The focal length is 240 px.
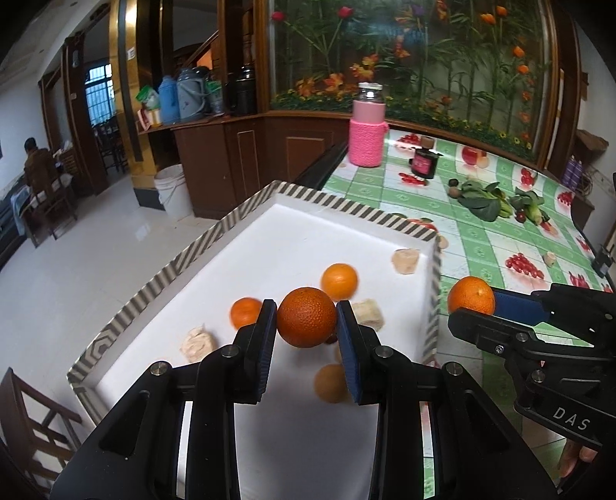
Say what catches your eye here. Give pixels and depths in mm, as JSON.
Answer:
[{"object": "pink knit-covered bottle", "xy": [367, 132], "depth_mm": 431}, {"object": "white tray", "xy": [292, 238], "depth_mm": 277}, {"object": "dark jar", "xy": [425, 163], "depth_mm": 439}]

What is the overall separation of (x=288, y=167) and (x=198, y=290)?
134.6 cm

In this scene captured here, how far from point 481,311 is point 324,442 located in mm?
129

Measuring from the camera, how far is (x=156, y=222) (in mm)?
1666

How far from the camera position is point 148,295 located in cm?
16.7

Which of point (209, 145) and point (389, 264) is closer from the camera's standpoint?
point (389, 264)

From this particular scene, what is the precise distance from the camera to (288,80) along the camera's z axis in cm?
113.6

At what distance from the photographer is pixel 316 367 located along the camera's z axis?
165mm

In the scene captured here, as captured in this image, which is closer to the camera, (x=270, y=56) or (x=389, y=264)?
(x=389, y=264)

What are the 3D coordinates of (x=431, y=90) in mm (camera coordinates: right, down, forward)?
(706, -895, 960)

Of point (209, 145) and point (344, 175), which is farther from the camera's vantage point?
point (209, 145)

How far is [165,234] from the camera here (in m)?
1.545

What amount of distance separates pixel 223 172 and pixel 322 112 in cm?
70.1

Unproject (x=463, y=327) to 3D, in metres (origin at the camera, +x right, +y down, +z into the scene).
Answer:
(0.088, 0.042, 0.106)

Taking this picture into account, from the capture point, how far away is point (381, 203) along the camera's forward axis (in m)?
0.370

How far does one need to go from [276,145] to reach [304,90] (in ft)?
1.257

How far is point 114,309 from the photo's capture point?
3.379ft

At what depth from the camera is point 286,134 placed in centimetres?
128.4
